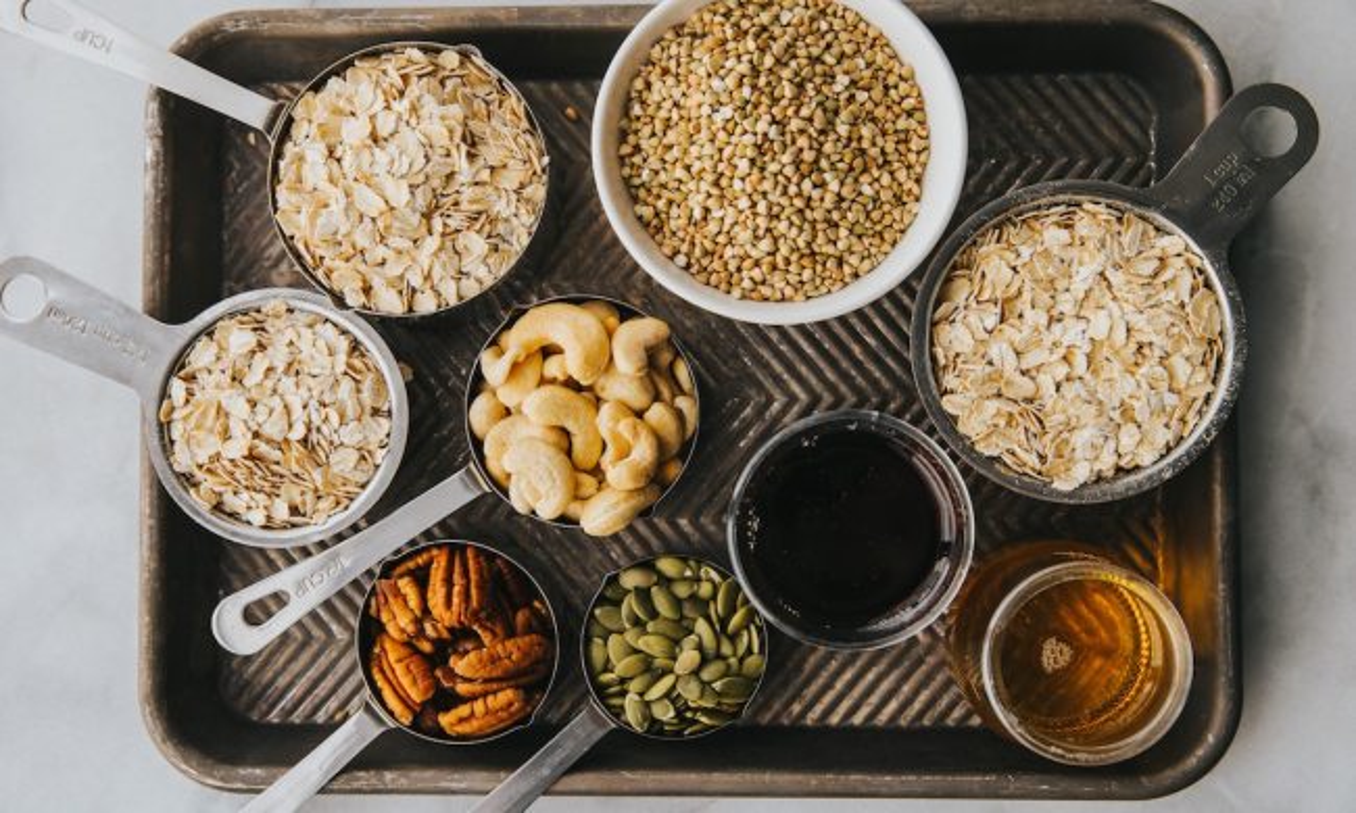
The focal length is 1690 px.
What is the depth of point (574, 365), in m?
0.494
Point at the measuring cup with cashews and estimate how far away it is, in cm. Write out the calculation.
Pixel: (530, 447)
Opposite edges: (218, 638), (685, 351)
Size in pixels = √((685 − 218)² + (638 − 351)²) = 548 px
Physical size ≈ 16.2 cm
Depth = focal length × physical size ÷ size in pixels = 1690 × 16.2 ÷ 548 = 50.0 cm
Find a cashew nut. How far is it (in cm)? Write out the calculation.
Pixel: (564, 336)
Opposite edges: (518, 322), (610, 355)
Size in pixels = √((610 − 518)² + (355 − 322)²) = 98 px
Physical size ≈ 2.9 cm
Depth = focal length × physical size ÷ size in pixels = 1690 × 2.9 ÷ 98 = 50.0 cm
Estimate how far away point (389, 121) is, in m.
0.498
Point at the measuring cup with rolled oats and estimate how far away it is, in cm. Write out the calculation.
Pixel: (1100, 315)
Opposite edges: (966, 461), (1304, 103)
Size in pixels = √((1304 − 966)² + (461 − 103)²) = 492 px
Physical size ≈ 14.2 cm
Depth = focal length × physical size ÷ size in pixels = 1690 × 14.2 ÷ 492 = 48.8 cm
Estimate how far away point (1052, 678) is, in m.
0.499
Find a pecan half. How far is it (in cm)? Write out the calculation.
Pixel: (487, 713)
Opposite edges: (439, 724), (535, 699)
Size in pixels = √((535 − 439)² + (724 − 699)²) = 99 px
Physical size ≈ 2.9 cm
Depth = focal length × physical size ÷ size in pixels = 1690 × 2.9 ÷ 99 = 49.5 cm
